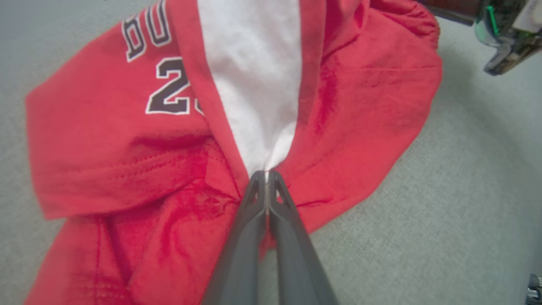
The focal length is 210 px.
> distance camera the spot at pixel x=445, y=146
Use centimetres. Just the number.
16.0
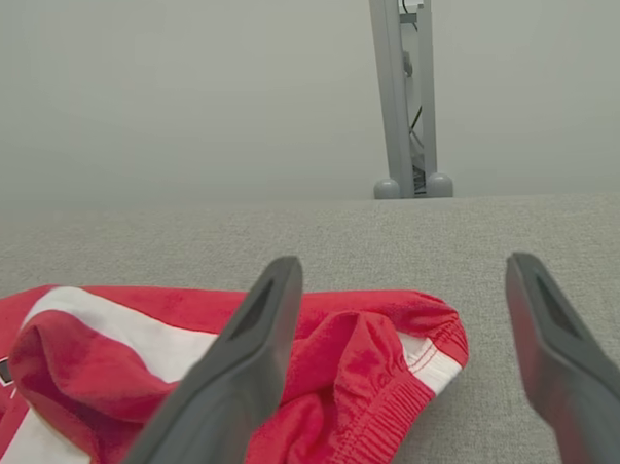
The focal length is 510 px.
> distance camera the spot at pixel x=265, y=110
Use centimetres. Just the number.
72.5
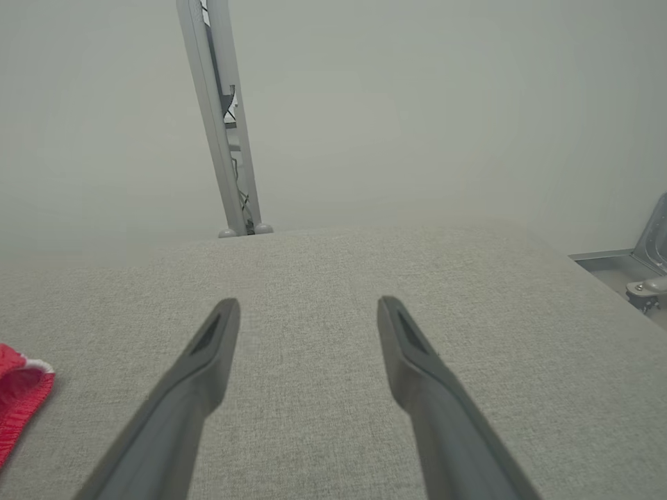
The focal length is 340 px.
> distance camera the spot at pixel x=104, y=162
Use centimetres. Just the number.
61.4
